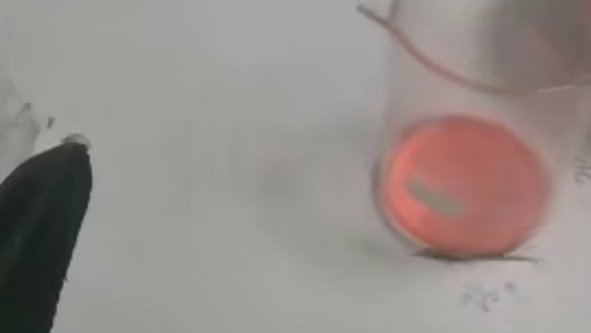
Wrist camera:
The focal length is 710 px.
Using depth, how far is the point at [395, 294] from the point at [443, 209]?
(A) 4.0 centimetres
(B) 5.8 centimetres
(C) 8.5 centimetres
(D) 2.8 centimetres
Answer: A
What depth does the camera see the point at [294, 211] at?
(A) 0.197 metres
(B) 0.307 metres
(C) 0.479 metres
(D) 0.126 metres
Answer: B
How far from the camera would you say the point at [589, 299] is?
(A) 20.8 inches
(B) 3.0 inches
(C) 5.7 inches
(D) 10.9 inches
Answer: D
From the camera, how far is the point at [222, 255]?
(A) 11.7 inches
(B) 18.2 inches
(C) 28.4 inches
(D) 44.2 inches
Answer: A
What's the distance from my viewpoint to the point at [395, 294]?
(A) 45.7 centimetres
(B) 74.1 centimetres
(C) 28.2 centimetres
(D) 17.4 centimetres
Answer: C
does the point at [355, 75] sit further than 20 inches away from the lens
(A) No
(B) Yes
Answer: A
